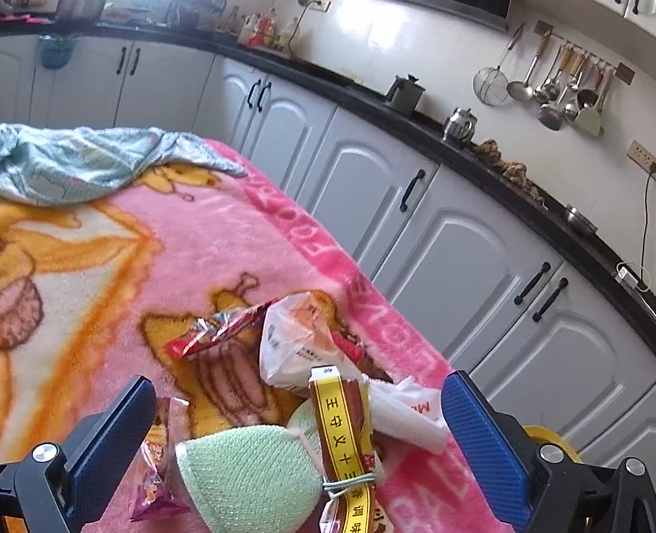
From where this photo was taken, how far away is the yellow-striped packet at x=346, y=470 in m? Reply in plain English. Estimated at 0.177 m.
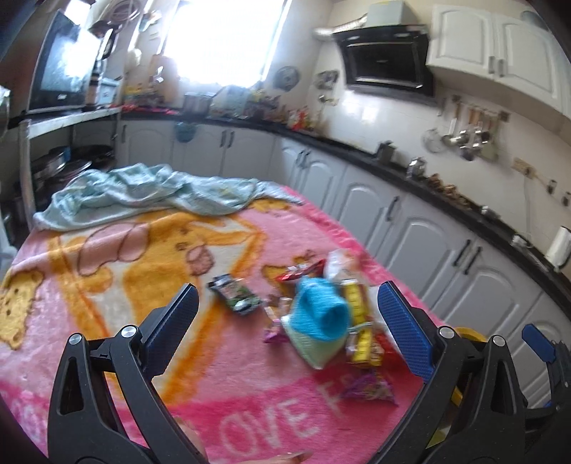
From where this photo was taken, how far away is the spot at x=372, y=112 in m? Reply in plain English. Estimated at 1.573 m.
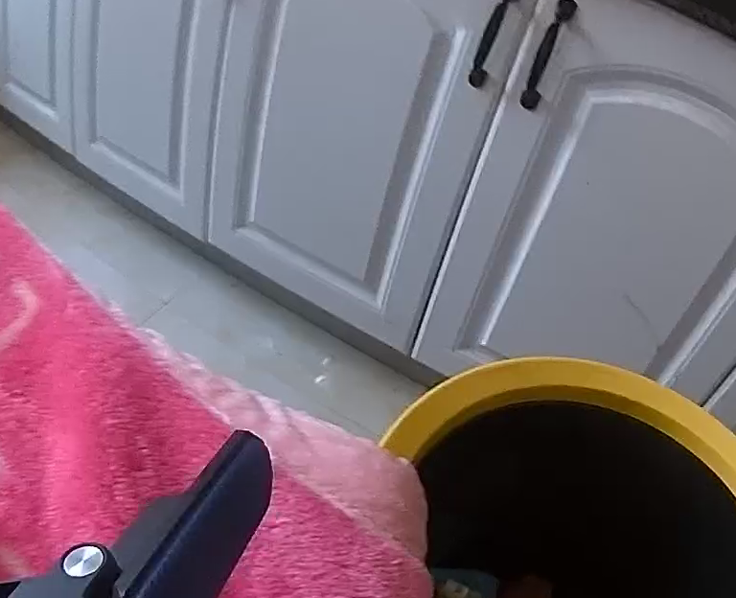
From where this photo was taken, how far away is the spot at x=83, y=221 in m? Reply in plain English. Estimated at 1.108 m.
